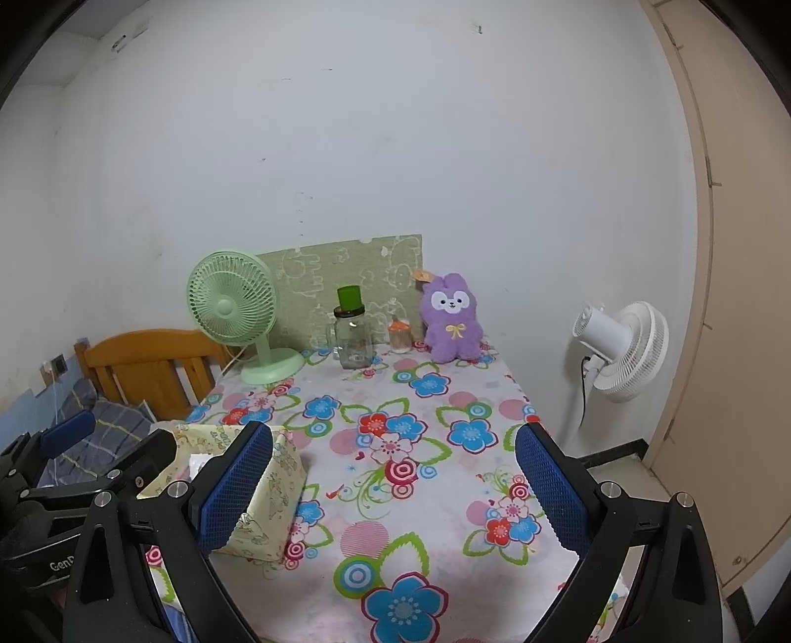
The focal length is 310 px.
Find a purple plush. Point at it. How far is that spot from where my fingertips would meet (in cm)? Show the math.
Where the fingertips would meet: pixel (395, 423), depth ≈ 12.9 cm
Purple plush: pixel (454, 333), depth ≈ 67.4 cm
Forward = object depth - fingertip depth = 67.4 - 12.9 = 54.5 cm
Right of the fingertips ≈ 13.6 cm
Down from the fingertips ≈ -4.9 cm
Total distance = √(forward² + right² + down²) = √(54.5² + 13.6² + (-4.9)²) = 56.4 cm
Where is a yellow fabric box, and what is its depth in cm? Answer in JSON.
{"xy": [259, 536], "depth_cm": 23.8}
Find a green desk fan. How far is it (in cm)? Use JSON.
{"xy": [232, 298], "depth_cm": 55.0}
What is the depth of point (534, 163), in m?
0.64
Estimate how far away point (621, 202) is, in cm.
65.5
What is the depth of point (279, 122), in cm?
59.7
